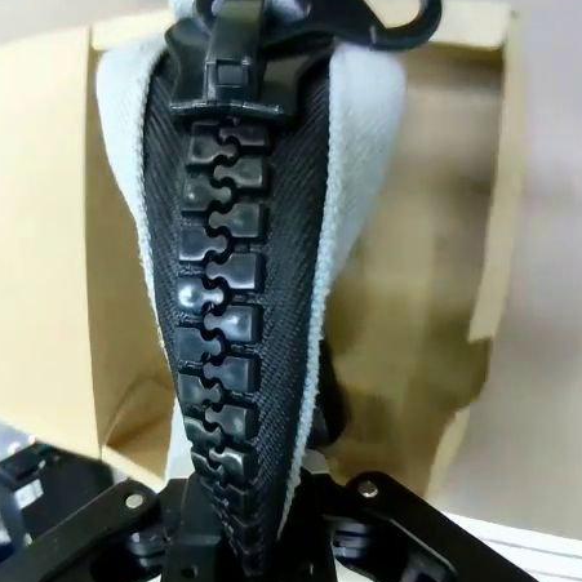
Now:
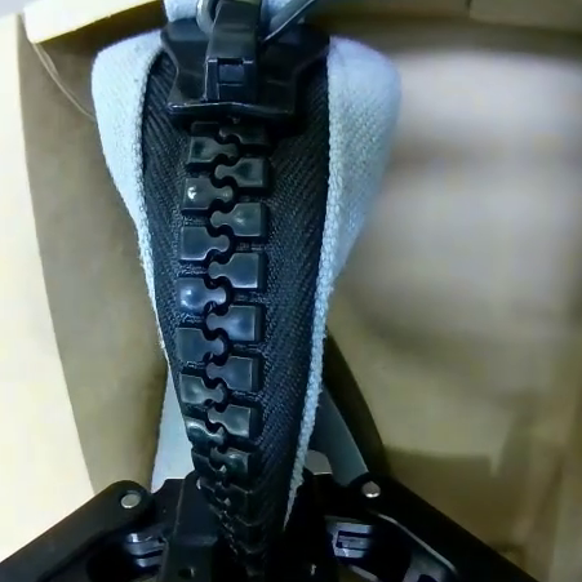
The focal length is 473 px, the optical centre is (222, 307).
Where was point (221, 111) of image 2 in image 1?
on the gripper
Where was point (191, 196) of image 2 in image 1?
moved
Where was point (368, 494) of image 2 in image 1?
on the gripper
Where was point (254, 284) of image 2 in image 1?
moved
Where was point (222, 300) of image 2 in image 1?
moved
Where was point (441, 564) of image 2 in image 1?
on the gripper
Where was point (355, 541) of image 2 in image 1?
on the gripper
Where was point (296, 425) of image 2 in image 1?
on the gripper
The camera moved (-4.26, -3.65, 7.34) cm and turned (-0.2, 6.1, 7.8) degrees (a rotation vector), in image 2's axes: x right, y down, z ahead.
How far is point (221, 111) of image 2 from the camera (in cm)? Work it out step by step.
In image 1: it moves with the camera, so can't triangulate
Depth ≈ 6.9 cm
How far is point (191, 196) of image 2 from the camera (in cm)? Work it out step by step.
In image 1: it moved, so can't triangulate
Depth ≈ 7.1 cm
